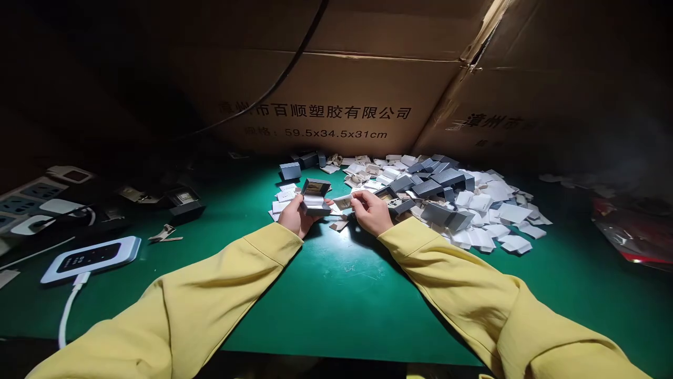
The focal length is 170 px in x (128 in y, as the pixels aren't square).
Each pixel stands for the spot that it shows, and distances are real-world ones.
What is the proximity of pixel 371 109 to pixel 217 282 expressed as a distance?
1.679ft

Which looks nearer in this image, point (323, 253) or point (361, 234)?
point (323, 253)

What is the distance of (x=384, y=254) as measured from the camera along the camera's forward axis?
313 millimetres

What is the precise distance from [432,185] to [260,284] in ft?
1.311

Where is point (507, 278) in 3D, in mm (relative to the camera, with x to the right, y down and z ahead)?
(238, 162, 234)

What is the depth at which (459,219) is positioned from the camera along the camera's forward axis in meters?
0.316

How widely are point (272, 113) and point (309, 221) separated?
1.148ft

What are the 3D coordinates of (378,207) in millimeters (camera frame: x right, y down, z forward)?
(75, 40, 299)

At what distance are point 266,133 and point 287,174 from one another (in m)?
0.172

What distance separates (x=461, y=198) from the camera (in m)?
0.367

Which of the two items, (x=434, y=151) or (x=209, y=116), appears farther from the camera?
(x=434, y=151)

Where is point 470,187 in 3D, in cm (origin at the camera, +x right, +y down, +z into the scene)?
(29.9, -1.0, 37.4)

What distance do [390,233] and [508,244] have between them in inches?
9.80

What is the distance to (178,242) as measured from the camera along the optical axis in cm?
31.8

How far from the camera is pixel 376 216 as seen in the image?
292mm

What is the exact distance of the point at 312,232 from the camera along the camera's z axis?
342 millimetres

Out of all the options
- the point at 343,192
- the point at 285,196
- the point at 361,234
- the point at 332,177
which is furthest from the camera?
the point at 332,177

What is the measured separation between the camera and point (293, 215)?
285 mm

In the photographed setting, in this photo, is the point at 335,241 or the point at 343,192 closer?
the point at 335,241

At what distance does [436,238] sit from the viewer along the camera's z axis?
276mm

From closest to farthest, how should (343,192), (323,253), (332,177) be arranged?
1. (323,253)
2. (343,192)
3. (332,177)

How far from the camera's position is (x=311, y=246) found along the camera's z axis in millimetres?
320

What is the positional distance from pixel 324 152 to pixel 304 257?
1.249 feet
